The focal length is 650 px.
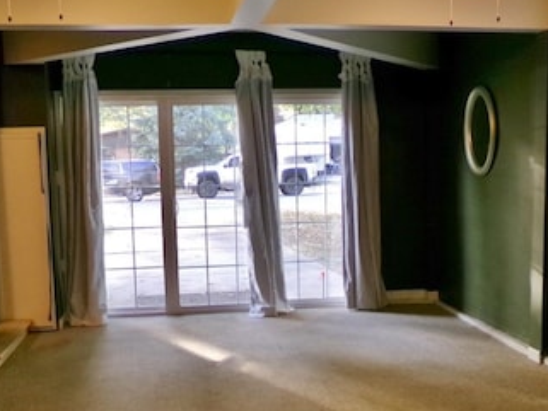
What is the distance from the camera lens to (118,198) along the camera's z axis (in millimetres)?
5905

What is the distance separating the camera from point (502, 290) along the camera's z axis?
4990 millimetres

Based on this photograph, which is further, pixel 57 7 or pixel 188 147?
pixel 188 147

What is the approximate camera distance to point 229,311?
19.9ft

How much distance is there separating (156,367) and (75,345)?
0.98 m

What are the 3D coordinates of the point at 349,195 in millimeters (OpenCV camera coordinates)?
(692, -87, 6000)

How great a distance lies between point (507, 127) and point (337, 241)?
2034 mm

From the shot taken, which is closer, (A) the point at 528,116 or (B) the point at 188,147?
(A) the point at 528,116

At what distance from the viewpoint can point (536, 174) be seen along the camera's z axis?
4.41m

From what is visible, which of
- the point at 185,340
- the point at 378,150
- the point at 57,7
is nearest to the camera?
the point at 57,7

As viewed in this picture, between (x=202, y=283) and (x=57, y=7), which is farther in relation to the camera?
(x=202, y=283)

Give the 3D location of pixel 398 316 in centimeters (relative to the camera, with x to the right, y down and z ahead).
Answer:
(112, 100, 579)

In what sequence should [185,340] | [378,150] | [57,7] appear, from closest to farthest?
[57,7]
[185,340]
[378,150]

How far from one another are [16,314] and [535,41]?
4589 millimetres

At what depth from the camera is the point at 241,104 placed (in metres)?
5.75

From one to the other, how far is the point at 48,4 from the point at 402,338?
3411 mm

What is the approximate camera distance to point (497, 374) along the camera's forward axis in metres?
4.14

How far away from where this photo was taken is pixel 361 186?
5971 millimetres

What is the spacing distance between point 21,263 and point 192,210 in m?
1.52

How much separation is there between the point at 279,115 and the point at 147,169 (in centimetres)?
130

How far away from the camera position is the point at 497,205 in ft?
16.6

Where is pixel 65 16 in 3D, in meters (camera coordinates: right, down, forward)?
(-1.22, -1.11, 3.97)

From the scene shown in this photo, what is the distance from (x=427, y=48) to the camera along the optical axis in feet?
18.9
